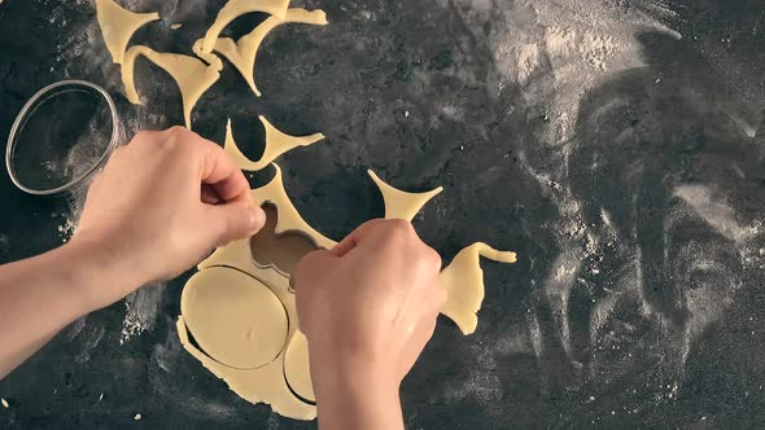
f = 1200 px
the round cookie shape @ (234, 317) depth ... 84.0 cm.
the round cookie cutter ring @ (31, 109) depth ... 85.1 cm.
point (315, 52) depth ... 85.0 cm.
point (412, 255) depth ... 77.7 cm.
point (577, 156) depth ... 84.5 cm.
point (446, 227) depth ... 84.4 cm.
